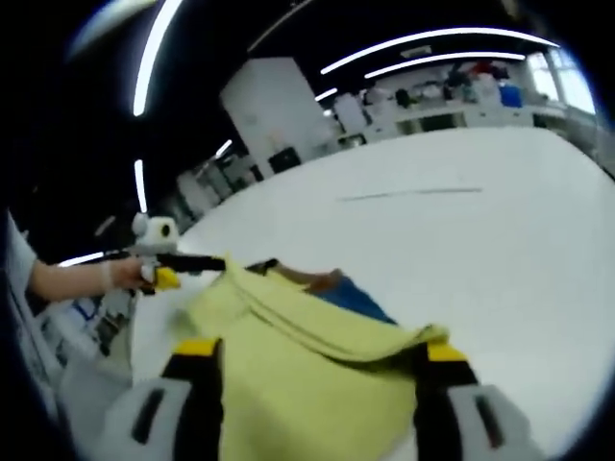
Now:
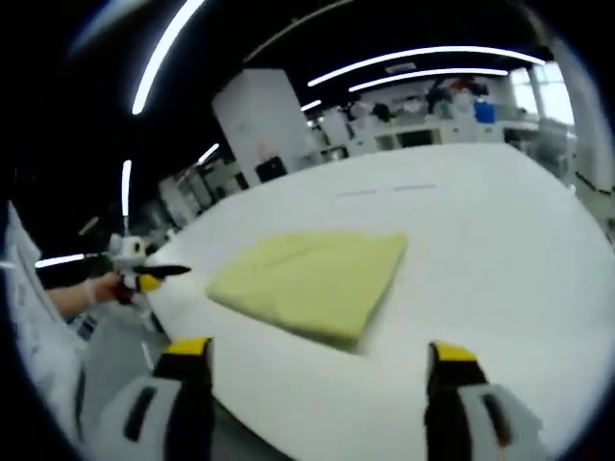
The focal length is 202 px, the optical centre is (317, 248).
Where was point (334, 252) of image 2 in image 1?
[286, 336]
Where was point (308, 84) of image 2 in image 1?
[321, 72]
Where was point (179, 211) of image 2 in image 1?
[197, 204]
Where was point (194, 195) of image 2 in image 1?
[213, 187]
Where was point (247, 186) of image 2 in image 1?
[262, 178]
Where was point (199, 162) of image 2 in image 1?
[216, 156]
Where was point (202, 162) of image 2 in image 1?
[219, 156]
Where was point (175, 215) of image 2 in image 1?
[193, 208]
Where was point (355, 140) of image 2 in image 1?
[373, 127]
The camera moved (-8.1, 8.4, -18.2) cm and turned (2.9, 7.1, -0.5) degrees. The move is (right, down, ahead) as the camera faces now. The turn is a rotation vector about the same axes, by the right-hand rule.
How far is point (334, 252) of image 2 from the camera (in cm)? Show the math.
Same point in image 1: (286, 336)
Lens distortion: too large to triangulate
Depth ≈ 34.8 cm
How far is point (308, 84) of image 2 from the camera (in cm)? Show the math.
Same point in image 1: (321, 72)
Lens distortion: too large to triangulate
Depth ≈ 401.1 cm
